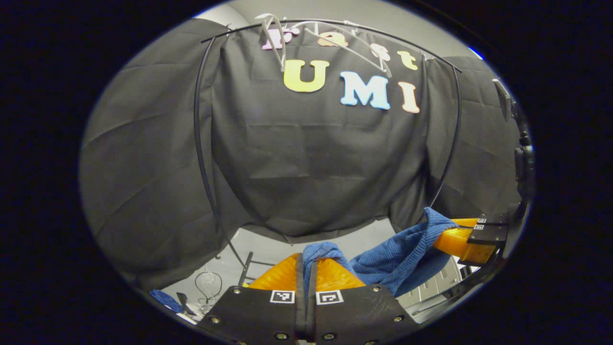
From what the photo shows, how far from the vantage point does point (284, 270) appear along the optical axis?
0.093 metres

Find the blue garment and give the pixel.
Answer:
(397, 256)

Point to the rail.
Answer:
[330, 22]
